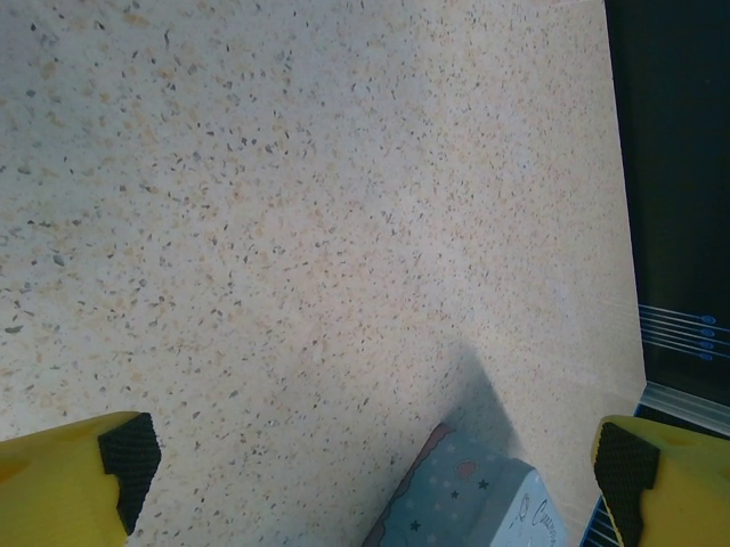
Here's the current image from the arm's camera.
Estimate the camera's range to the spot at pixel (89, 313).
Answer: 158 mm
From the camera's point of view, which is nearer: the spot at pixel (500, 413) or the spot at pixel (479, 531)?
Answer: The spot at pixel (479, 531)
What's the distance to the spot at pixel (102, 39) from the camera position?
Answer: 144 mm
